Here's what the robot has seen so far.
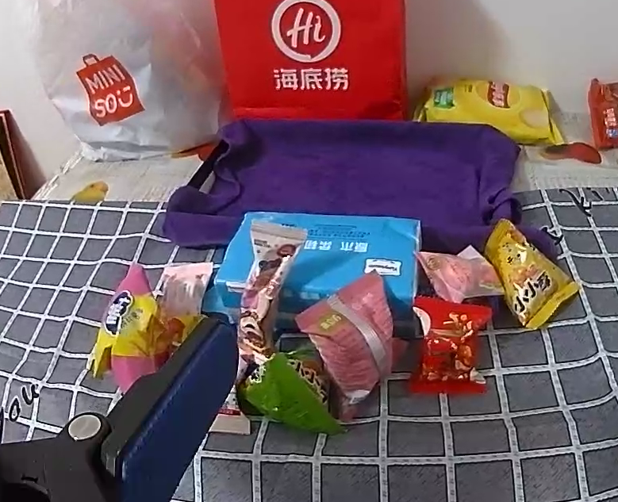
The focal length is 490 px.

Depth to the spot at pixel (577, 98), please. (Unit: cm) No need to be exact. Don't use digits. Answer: sixty-one centimetres
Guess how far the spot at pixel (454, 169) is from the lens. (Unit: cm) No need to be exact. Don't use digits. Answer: fifty-three centimetres
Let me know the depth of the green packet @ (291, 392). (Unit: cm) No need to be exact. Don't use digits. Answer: thirty-one centimetres
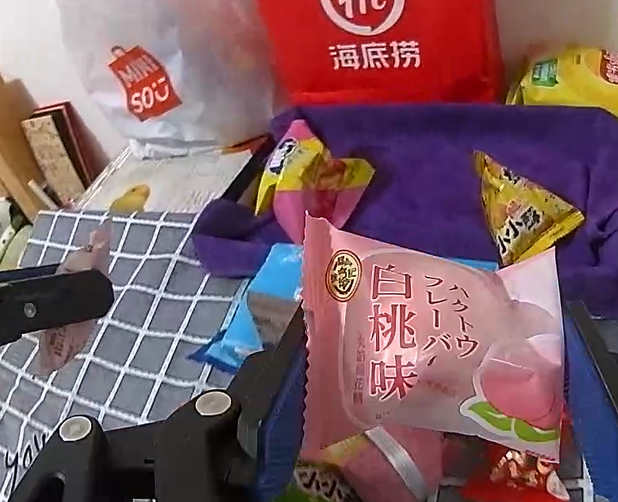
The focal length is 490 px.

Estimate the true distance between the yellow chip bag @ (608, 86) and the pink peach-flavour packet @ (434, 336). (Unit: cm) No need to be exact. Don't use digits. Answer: forty-two centimetres
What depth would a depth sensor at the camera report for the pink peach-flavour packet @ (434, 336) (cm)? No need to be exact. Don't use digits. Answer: ten centimetres
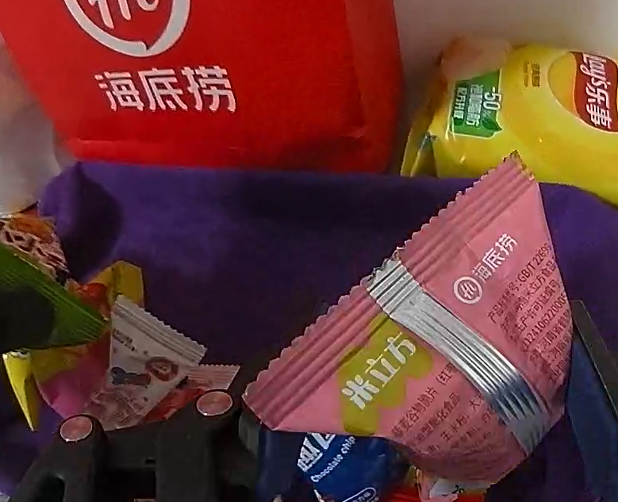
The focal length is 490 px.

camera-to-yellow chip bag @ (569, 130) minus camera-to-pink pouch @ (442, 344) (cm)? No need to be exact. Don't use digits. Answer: fourteen centimetres
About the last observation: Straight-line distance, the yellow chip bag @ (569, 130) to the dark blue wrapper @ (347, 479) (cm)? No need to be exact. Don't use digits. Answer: twenty centimetres
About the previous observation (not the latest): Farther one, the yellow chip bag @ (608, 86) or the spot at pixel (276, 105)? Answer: the spot at pixel (276, 105)
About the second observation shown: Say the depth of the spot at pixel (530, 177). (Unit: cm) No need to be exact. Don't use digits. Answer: thirty-eight centimetres
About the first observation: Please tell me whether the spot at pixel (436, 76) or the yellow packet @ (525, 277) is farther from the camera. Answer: the spot at pixel (436, 76)
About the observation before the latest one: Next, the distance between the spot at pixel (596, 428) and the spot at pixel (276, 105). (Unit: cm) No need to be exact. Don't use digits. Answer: fifty-three centimetres
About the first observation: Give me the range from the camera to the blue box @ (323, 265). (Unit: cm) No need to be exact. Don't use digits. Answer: thirty-seven centimetres
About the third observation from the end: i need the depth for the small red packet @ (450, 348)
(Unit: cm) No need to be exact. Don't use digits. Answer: thirty-two centimetres
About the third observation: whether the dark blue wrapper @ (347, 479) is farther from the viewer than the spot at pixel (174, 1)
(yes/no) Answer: no
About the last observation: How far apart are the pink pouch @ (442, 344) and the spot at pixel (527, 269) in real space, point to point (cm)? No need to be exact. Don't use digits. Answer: three centimetres
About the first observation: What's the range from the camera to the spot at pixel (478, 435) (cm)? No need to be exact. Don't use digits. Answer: thirty centimetres
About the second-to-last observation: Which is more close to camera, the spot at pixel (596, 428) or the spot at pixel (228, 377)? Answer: the spot at pixel (596, 428)
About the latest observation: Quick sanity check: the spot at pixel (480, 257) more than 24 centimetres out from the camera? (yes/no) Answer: no
